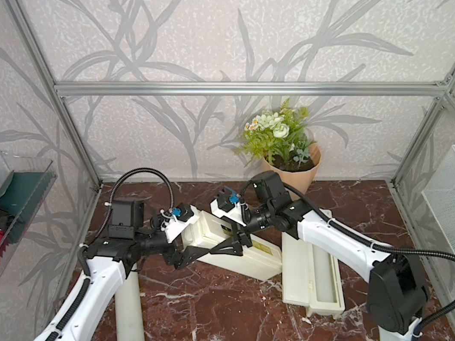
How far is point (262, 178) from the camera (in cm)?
69.7
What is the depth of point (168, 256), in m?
0.712
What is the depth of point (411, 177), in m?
1.193
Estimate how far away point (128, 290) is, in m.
0.889
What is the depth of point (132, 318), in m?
0.846
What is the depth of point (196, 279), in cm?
96.5
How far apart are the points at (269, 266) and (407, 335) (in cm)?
39.4
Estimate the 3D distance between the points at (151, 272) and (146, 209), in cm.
37.5
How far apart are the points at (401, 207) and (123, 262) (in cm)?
103.3
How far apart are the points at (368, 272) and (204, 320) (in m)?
0.515
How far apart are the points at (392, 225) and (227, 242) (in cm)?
67.9
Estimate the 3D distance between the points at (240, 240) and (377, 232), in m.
0.591
